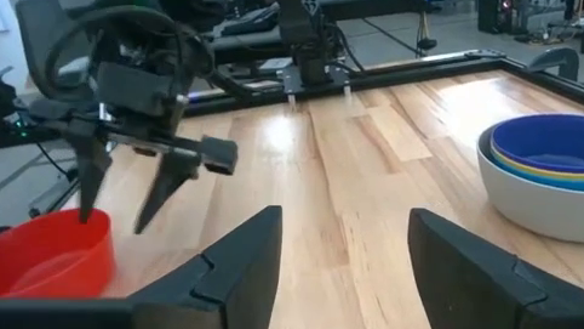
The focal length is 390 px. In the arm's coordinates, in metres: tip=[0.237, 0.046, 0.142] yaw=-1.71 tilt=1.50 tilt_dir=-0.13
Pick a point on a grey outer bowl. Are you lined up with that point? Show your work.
Grey outer bowl: at (574, 216)
Spot straight below the gripper: below the image
Error right in the image ≈ 0.172 m
Error up in the image ≈ 0.160 m
Image right, in the arm's axes = (cos(yaw), sin(yaw)) = (cos(-1.71), sin(-1.71)) = (-0.139, -0.990)
Image up, in the arm's axes = (-sin(yaw), cos(yaw)) = (0.990, -0.139)
Move = error right × image right + error up × image up = 0.172 × (-0.139, -0.990) + 0.160 × (0.990, -0.139) = (0.134, -0.193) m
Goal = tip + move = (0.237, 0.046) + (0.134, -0.193) = (0.371, -0.147) m
Distance to move = √(0.134² + (-0.193)²) = 0.235 m
Lined up (within 0.02 m)? 0.235 ≥ 0.02, so no
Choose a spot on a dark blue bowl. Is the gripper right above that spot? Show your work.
Dark blue bowl: at (568, 143)
Spot straight below the gripper: below the image
Error right in the image ≈ 0.235 m
Error up in the image ≈ 0.277 m
Image right, in the arm's axes = (cos(yaw), sin(yaw)) = (cos(-1.71), sin(-1.71)) = (-0.139, -0.990)
Image up, in the arm's axes = (-sin(yaw), cos(yaw)) = (0.990, -0.139)
Move = error right × image right + error up × image up = 0.235 × (-0.139, -0.990) + 0.277 × (0.990, -0.139) = (0.242, -0.271) m
Goal = tip + move = (0.237, 0.046) + (0.242, -0.271) = (0.479, -0.225) m
Distance to move = √(0.242² + (-0.271)²) = 0.363 m
Lined up (within 0.02 m)? 0.363 ≥ 0.02, so no
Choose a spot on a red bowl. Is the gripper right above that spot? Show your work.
Red bowl: at (49, 259)
Spot straight below the gripper: below the image
Error right in the image ≈ -0.299 m
Error up in the image ≈ 0.215 m
Image right, in the arm's axes = (cos(yaw), sin(yaw)) = (cos(-1.71), sin(-1.71)) = (-0.139, -0.990)
Image up, in the arm's axes = (-sin(yaw), cos(yaw)) = (0.990, -0.139)
Move = error right × image right + error up × image up = -0.299 × (-0.139, -0.990) + 0.215 × (0.990, -0.139) = (0.254, 0.266) m
Goal = tip + move = (0.237, 0.046) + (0.254, 0.266) = (0.491, 0.312) m
Distance to move = √(0.254² + 0.266²) = 0.368 m
Lined up (within 0.02 m)? 0.368 ≥ 0.02, so no
